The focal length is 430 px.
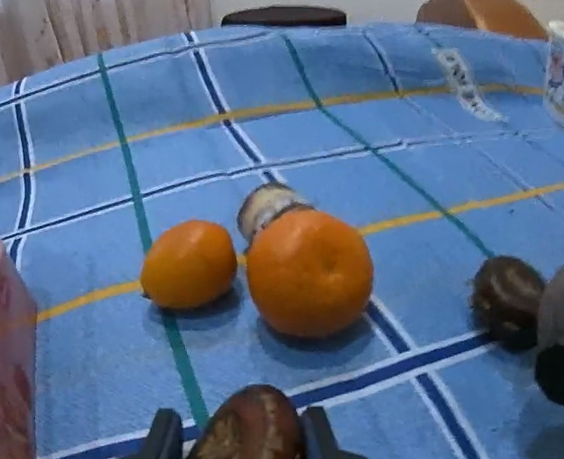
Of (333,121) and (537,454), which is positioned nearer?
(537,454)

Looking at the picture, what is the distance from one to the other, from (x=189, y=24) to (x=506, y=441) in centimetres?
232.3

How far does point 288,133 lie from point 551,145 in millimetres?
225

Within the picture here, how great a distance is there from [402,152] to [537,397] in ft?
0.610

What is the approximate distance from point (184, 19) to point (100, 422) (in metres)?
2.256

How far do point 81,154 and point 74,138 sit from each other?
20mm

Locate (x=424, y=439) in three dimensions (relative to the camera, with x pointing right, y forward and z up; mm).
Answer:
(49, 123, -66)

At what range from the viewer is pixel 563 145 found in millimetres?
315

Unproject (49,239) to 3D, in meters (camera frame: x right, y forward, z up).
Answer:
(-0.131, 0.218, -0.001)

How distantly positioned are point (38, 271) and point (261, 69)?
23.5cm

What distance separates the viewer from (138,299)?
17.8 centimetres

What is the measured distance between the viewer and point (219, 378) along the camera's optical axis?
0.476 feet

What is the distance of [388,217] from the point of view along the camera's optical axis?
0.221 meters

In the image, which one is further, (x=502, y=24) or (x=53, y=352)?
(x=502, y=24)

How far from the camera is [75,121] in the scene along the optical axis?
11.95 inches

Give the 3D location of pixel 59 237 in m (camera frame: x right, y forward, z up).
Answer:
(-0.124, 0.219, -0.001)

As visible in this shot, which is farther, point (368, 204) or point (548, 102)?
point (548, 102)

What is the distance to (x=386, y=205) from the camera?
230 mm

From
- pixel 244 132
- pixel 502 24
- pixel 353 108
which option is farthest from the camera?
pixel 502 24

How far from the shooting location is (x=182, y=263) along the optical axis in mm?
160

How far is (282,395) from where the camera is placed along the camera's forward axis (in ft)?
0.379

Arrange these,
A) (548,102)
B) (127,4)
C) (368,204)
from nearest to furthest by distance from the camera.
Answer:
(368,204) < (548,102) < (127,4)

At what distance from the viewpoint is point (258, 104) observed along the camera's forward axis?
329mm
